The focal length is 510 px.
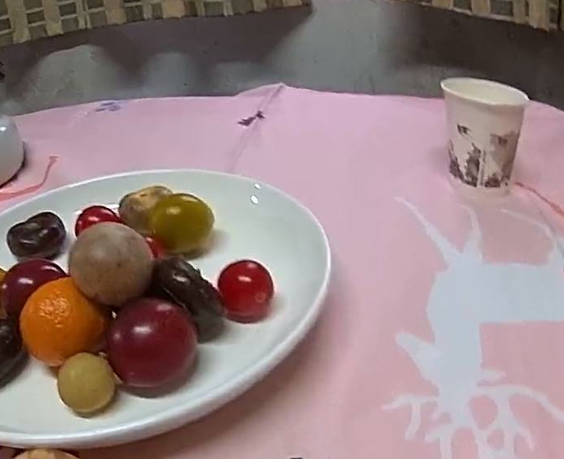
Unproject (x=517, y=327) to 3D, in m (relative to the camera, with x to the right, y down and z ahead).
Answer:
(0.134, 0.046, 0.257)

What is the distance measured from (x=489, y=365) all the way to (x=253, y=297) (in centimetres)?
12.6

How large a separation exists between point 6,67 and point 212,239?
1.075 m

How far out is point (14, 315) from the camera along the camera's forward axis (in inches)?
9.36

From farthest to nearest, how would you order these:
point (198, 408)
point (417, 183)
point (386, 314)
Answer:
1. point (417, 183)
2. point (386, 314)
3. point (198, 408)

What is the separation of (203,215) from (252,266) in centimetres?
7.0

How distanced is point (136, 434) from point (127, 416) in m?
0.030

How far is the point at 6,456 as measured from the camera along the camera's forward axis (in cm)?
18.5

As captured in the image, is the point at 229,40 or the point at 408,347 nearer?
the point at 408,347

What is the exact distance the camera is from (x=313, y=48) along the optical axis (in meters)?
1.015

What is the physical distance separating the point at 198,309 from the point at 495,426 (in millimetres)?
149

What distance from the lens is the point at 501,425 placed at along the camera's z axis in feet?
0.668

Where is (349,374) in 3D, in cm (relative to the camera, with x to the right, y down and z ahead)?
(3.4, 6.8, 23.6)

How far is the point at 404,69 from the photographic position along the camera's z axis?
1.006 m

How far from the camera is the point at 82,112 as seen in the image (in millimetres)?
632

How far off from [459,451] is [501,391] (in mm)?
44

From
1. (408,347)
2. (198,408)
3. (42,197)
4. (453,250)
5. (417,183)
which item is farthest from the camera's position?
(417,183)

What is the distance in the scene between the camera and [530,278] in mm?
292

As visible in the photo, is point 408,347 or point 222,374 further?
point 408,347

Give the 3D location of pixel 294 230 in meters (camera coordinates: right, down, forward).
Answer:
(0.007, 0.001, 0.308)

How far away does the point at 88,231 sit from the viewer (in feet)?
0.722

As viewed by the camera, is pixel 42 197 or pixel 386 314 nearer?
pixel 386 314

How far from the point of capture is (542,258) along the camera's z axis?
308mm
